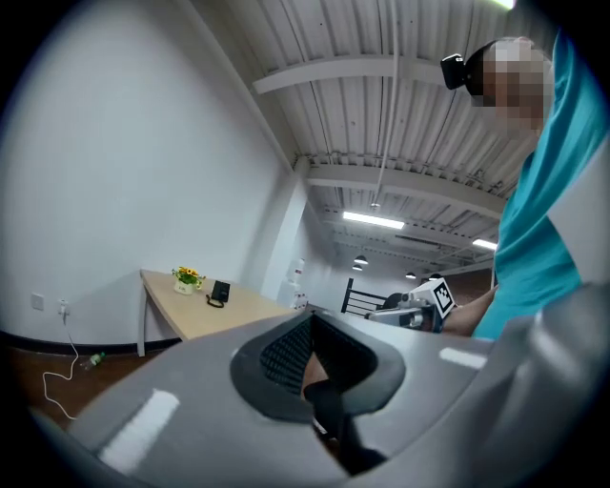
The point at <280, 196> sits 1958 mm from the camera.
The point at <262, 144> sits 1453 mm from the camera.
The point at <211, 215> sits 1144 mm from the camera.
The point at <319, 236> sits 4003 mm from the camera.
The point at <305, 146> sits 1869 mm from the camera.
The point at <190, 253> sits 1023 mm from the camera.
